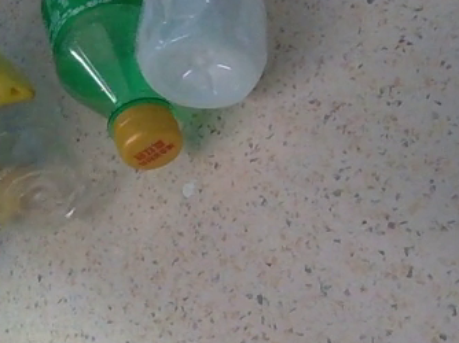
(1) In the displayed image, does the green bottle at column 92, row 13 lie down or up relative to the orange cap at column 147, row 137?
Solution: up
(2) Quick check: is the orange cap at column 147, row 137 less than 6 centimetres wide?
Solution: Yes.
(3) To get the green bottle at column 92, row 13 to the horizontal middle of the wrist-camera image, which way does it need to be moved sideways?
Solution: right
